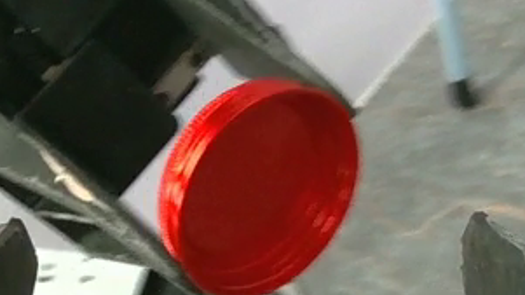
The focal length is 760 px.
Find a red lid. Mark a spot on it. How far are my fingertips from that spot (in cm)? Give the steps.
Where the fingertips would meet: pixel (246, 237), depth: about 15.0 cm
Red lid: pixel (260, 175), depth: about 20.7 cm
Ahead = object depth - fingertip depth = 20.7 - 15.0 = 5.7 cm
Right of the fingertips: about 0.3 cm
Down from the fingertips: about -1.1 cm
Total distance = sqrt(ahead^2 + right^2 + down^2) = sqrt(5.7^2 + 0.3^2 + (-1.1)^2) = 5.8 cm
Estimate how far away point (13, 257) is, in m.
0.138
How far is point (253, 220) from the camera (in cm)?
21.1
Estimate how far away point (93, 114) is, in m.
0.268
